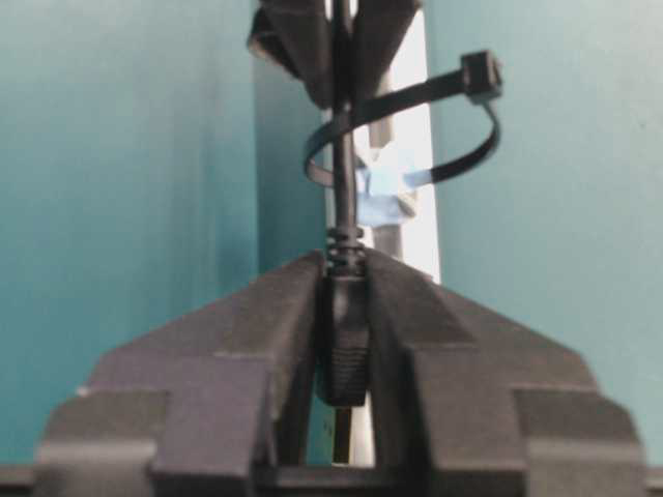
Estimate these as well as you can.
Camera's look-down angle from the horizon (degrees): 80
